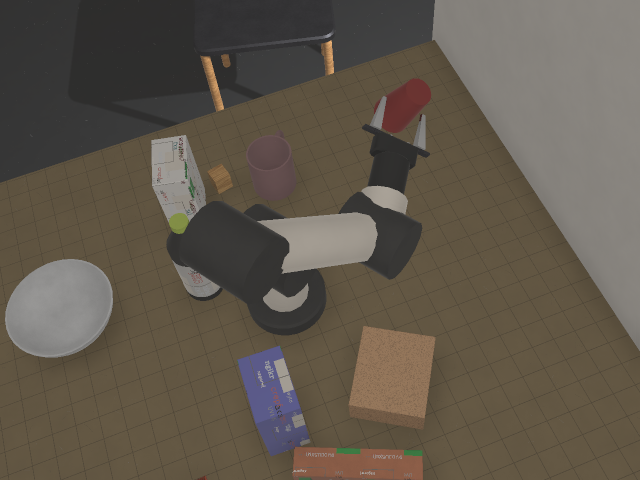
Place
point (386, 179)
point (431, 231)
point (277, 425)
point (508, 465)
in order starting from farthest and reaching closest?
point (431, 231) → point (386, 179) → point (508, 465) → point (277, 425)

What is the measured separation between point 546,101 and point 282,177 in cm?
47.3

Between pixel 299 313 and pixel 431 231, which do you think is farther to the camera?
pixel 431 231

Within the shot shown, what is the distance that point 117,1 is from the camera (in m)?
3.103

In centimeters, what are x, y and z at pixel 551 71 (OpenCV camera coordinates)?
(36.2, -26.3, 116.7)

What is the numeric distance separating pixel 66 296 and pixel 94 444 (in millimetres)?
279

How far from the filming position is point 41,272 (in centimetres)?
130.1

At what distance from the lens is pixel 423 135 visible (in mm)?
1308

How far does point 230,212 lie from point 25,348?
467 mm

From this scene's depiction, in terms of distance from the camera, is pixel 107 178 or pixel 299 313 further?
pixel 107 178

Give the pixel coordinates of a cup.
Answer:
(404,104)

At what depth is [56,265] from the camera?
1.304 m

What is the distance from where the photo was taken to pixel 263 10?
92.15 inches

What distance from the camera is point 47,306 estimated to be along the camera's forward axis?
4.315 ft

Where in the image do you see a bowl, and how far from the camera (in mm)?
[59,308], 1317 mm

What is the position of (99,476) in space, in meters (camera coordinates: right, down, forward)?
(-0.343, 0.368, 1.162)

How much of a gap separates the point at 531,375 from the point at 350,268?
353mm

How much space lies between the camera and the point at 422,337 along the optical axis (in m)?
1.180

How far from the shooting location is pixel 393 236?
3.803 ft
